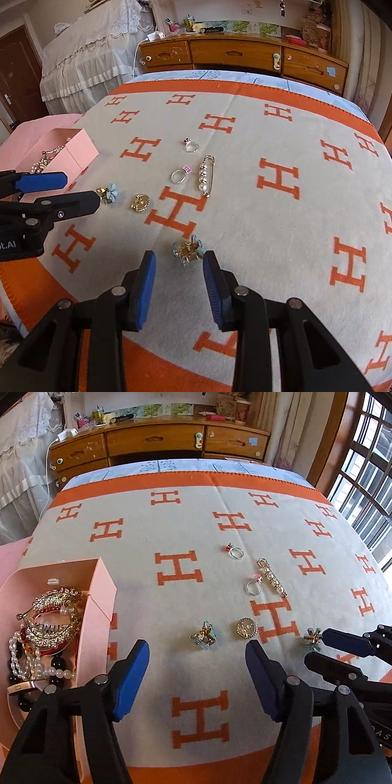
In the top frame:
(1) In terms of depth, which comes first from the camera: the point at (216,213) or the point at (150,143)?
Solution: point at (216,213)
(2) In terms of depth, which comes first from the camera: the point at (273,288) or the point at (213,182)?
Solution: point at (273,288)
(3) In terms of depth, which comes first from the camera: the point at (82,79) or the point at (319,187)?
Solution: point at (319,187)
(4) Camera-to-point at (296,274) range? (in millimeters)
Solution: 120
